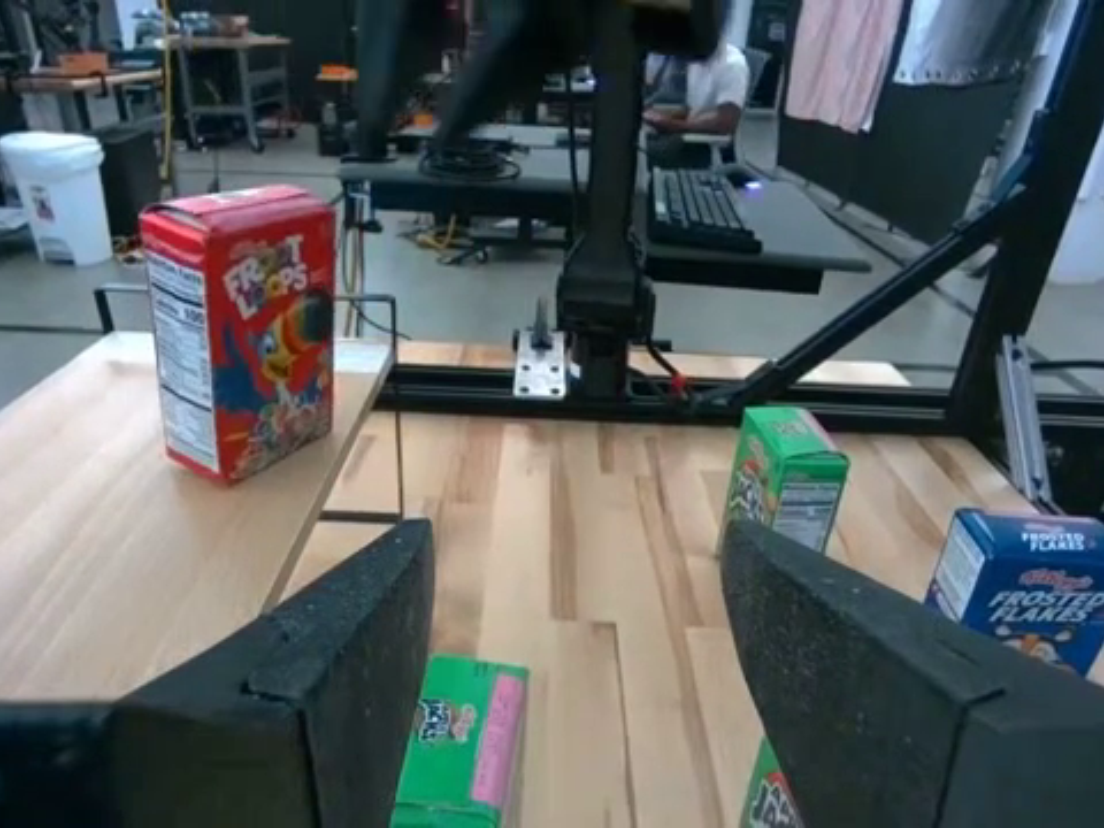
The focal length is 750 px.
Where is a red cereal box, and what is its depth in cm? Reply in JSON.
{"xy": [238, 244], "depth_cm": 30.1}
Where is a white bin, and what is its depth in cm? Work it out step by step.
Position in the image: (54, 159)
Endpoints: (48, 134), (61, 260)
Span in pixels = √((61 - 48)² + (260 - 134)²) = 127 px
Real span ≈ 59.1 cm
Depth = focal length × real span / span in pixels = 750 × 59.1 / 127 = 349.0 cm
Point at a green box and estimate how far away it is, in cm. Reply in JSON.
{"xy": [790, 472], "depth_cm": 43.8}
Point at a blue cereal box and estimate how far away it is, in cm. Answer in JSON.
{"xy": [1036, 571], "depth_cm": 36.2}
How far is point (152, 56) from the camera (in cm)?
485.4
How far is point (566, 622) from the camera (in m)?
0.480
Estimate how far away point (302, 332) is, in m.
0.348
